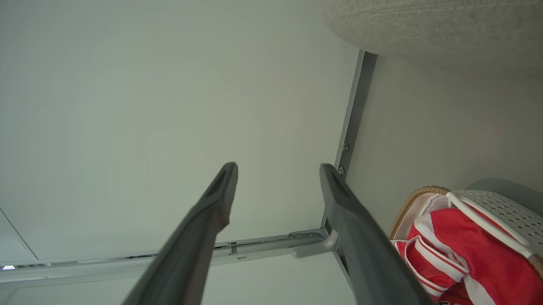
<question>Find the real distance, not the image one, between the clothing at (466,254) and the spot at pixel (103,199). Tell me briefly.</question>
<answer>952 mm or so.</answer>
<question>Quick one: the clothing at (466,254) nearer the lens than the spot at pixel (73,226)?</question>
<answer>Yes</answer>
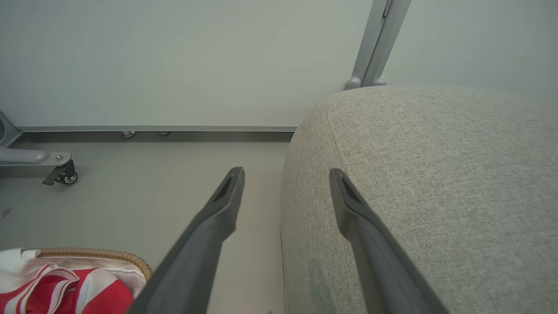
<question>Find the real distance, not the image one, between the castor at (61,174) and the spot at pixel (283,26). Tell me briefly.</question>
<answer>650 mm or so.</answer>
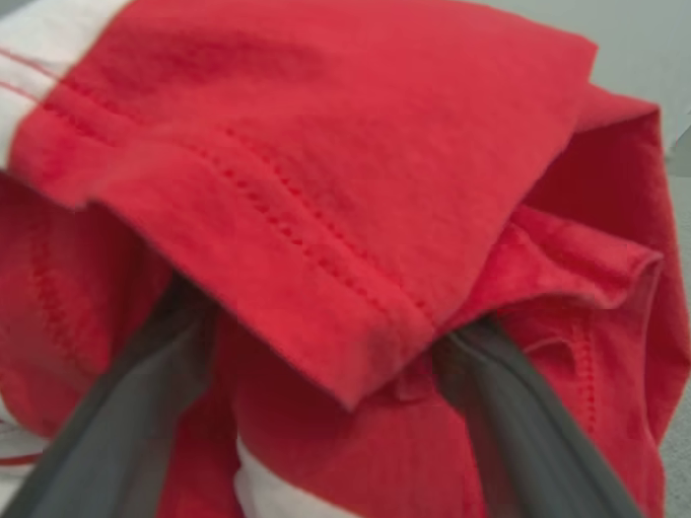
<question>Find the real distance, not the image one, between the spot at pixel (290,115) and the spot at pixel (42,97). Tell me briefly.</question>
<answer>38 mm or so.</answer>
